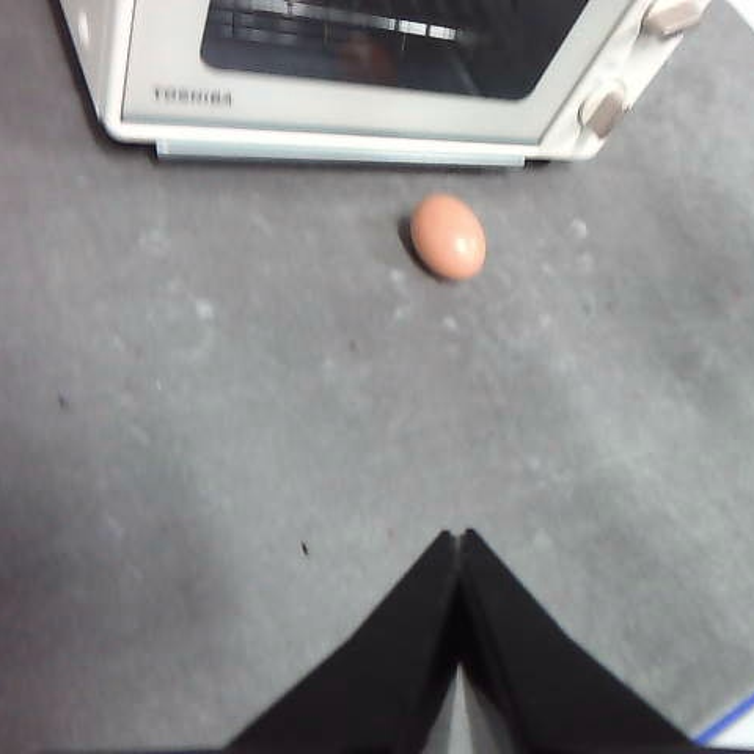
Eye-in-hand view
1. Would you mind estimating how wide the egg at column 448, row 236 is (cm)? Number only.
5.8
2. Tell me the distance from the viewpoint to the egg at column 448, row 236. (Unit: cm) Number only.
44.7
